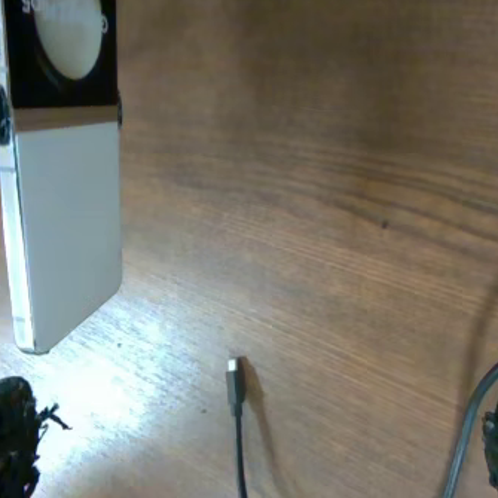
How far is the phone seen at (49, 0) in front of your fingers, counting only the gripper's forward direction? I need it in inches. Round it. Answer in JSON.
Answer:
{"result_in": 4}
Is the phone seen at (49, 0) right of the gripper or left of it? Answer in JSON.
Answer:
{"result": "left"}
